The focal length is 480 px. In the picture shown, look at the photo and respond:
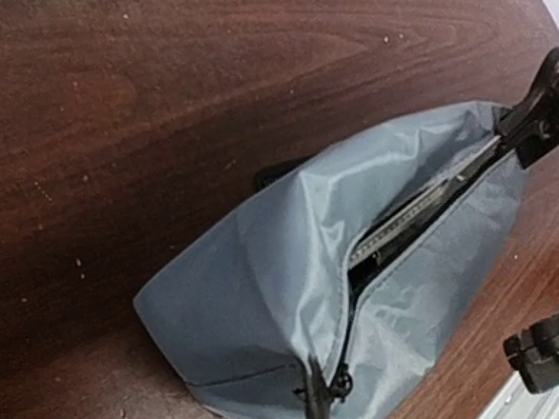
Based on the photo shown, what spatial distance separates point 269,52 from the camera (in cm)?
28.2

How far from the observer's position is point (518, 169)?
19.2 centimetres

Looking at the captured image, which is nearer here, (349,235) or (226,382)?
(349,235)

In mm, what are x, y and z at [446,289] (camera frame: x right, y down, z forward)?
(57, 28, 155)

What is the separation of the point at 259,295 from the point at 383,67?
26.1 cm

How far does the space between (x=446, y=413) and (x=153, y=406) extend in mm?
187

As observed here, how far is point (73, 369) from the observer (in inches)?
7.06

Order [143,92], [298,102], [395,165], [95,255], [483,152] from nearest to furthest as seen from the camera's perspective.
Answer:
[395,165] → [483,152] → [95,255] → [143,92] → [298,102]

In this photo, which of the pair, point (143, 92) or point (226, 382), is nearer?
point (226, 382)

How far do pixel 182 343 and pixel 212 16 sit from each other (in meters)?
0.19

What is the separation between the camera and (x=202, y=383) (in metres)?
0.16

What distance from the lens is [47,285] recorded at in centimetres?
18.3

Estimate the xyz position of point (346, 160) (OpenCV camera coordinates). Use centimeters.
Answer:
(2.0, -1.4, 14.0)

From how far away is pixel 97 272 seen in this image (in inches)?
7.73

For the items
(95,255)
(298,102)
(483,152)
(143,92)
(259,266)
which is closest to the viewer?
(259,266)

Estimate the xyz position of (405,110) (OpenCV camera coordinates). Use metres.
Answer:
(0.091, -0.071, 0.335)

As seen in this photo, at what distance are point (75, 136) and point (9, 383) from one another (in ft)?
0.37

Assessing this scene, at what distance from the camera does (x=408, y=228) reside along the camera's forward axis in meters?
0.14

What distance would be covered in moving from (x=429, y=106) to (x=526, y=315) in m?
0.19

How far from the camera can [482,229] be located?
0.17 m

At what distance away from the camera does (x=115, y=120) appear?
0.718 ft

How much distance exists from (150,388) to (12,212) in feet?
0.31

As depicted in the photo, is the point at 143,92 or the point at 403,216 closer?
the point at 403,216
